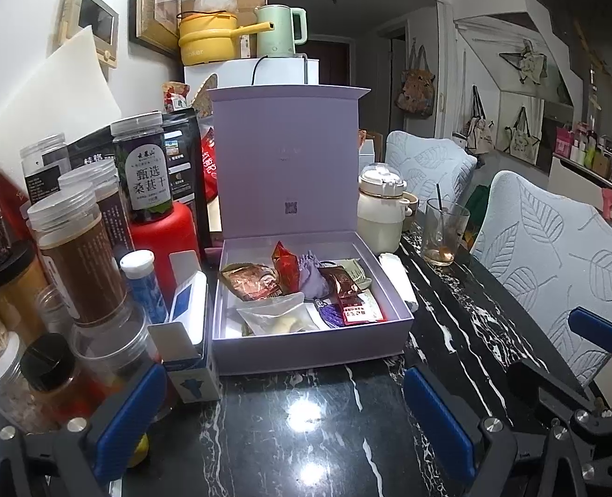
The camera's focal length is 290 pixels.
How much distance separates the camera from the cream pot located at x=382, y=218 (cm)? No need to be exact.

46

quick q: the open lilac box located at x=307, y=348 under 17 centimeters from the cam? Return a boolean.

False

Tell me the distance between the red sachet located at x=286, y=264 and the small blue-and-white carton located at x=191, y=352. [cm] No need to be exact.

19

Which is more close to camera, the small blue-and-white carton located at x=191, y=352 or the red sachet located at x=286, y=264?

small blue-and-white carton

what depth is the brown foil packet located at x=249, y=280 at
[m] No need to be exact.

0.35

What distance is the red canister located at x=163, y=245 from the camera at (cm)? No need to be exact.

28

